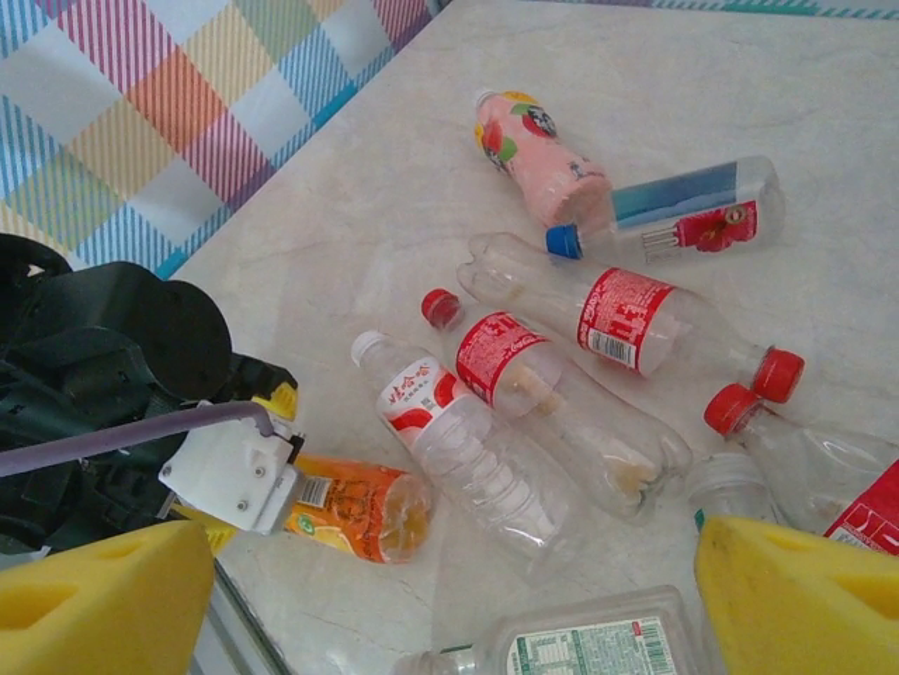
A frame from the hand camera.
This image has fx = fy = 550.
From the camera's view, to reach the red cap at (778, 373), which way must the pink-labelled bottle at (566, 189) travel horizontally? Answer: Right.
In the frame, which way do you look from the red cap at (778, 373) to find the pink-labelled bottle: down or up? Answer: Up.
